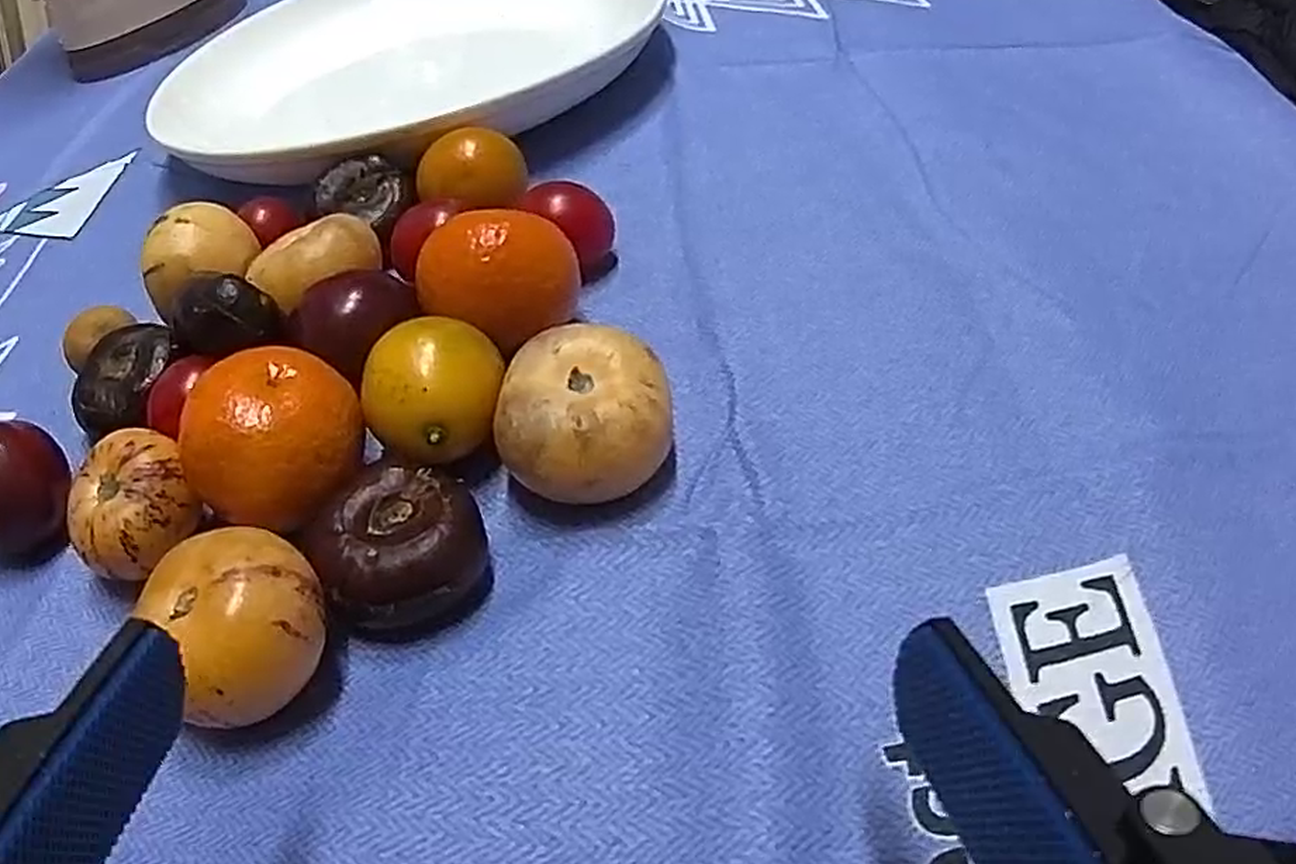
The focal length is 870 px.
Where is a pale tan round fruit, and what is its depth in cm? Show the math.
Location: (584, 417)
Edge pixels: (583, 324), (583, 503)
Apparent span = 503 − 324 = 179 px
True span ≈ 4.3 cm
Distance = focal length × true span / apparent span = 870 × 4.3 / 179 = 20.9 cm
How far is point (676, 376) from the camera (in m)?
0.23
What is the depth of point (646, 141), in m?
0.33
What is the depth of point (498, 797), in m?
0.15
